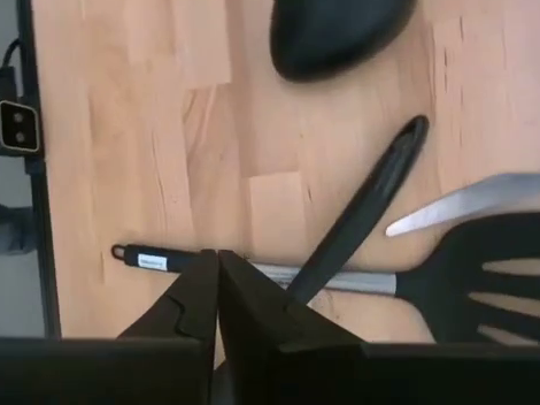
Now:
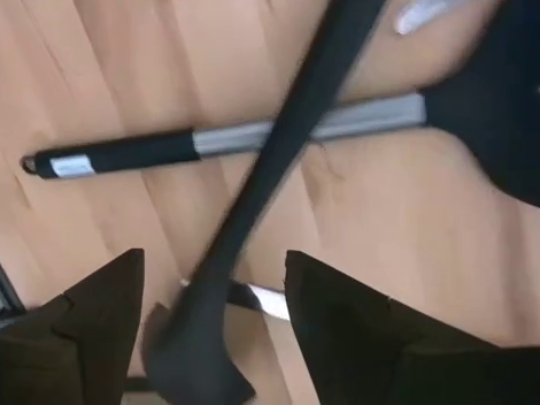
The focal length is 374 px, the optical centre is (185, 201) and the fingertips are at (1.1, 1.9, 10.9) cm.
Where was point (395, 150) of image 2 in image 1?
[376, 307]
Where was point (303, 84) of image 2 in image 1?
[323, 251]
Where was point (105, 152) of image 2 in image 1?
[180, 258]
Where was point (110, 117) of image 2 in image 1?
[188, 235]
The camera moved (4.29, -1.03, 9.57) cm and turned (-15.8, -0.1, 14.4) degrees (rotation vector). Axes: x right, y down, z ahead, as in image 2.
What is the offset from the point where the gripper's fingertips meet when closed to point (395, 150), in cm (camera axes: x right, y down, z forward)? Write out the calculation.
Match in image 1: (376, 307)
Lens distortion: small
Without the rotation = (376, 307) rotated by (15.8, 0.1, -14.4) degrees = (380, 153)
Disparity in x = 380 - 395 = -15 px
Pixels from centre = 380 - 185 = 195 px
Depth = (focal length · move right - pixels from centre · move ahead) / disparity = (374 · 4.29 - 195 · 9.57) / (-15) = (1604.46 - 1866.15) / (-15) = -261.69 / (-15) = 17.4 cm
Right of the camera = (x - centre x) · depth / focal length = (395 - 185) · 17.4 / 374 = 9.8 cm
Down from the camera = (y - centre y) · depth / focal length = (150 - 201) · 17.4 / 374 = -2.4 cm
Offset = (right, down, depth) - fingertips = (9.8, -2.4, 17.4) - (1.1, 1.9, 10.9) = (8.7, -4.3, 6.5) cm
Between the fingers? no
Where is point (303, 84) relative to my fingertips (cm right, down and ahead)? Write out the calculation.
Match in image 1: (323, 251)
Lens distortion: small
Without the rotation = (323, 251) rotated by (15.8, 0.1, -14.4) degrees = (321, 112)
Disparity in y = 112 - 84 = 28 px
Pixels from centre = 112 - 201 = -89 px
Depth = (focal length · move down - pixels from centre · move ahead) / disparity = (374 · (-1.03) - (-89) · 9.57) / 28 = (-385.22 - (-851.73)) / 28 = 466.51 / 28 = 16.7 cm
Right of the camera = (x - centre x) · depth / focal length = (303 - 185) · 16.7 / 374 = 5.3 cm
Down from the camera = (y - centre y) · depth / focal length = (84 - 201) · 16.7 / 374 = -5.2 cm
Offset = (right, down, depth) - fingertips = (5.3, -5.2, 16.7) - (1.1, 1.9, 10.9) = (4.2, -7.1, 5.8) cm
Between the fingers? no
